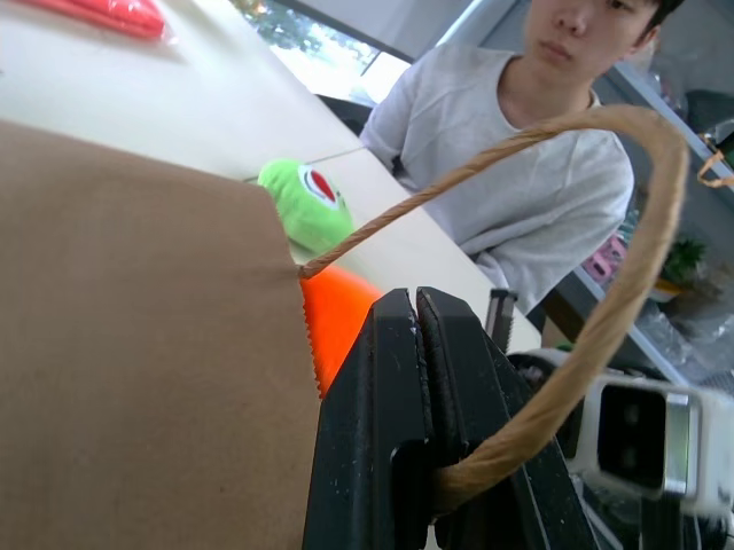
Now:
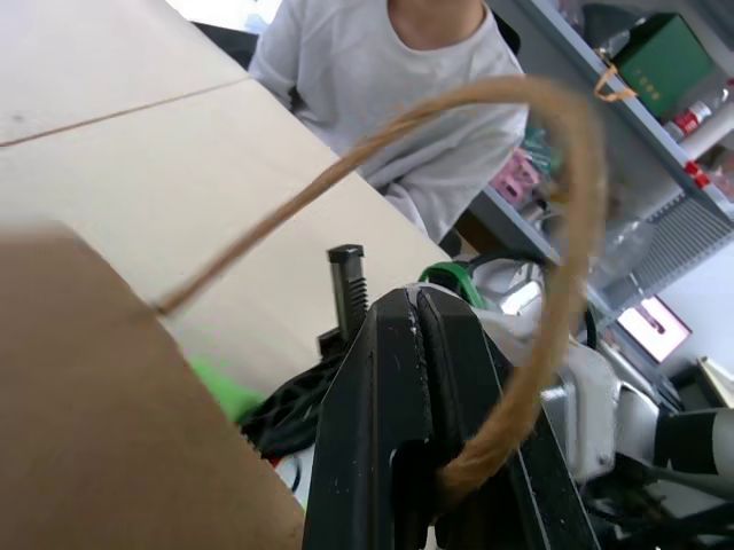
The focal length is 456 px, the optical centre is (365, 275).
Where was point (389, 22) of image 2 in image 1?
[497, 105]
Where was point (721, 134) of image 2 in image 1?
out of view
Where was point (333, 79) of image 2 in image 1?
[436, 152]
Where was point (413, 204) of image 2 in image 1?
[503, 275]
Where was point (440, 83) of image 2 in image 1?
[542, 162]
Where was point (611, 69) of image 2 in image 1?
[717, 154]
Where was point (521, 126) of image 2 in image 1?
[622, 209]
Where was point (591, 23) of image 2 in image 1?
[695, 109]
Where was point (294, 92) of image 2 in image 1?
[397, 160]
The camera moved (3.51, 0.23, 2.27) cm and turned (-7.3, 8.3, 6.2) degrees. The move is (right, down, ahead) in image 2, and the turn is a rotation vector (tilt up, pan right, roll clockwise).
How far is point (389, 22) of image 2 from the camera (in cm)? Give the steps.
Match in image 1: (497, 105)
Lens distortion: small
Without the rotation = (497, 105) rotated by (7.3, -8.3, -6.2) degrees = (411, 31)
Disparity in x = 411 - 389 = 22 px
Pixels from centre = 411 - 365 = 46 px
Depth = (focal length * move right - pixels from centre * move ahead) / disparity = (456 * 3.51 - 46 * 2.27) / 22 = (1600.56 - 104.42) / 22 = 1496.14 / 22 = 68.0 cm
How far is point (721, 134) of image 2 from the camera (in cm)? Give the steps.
Match in image 1: out of view, so can't triangulate
Depth by eye ≈ 127.5 cm
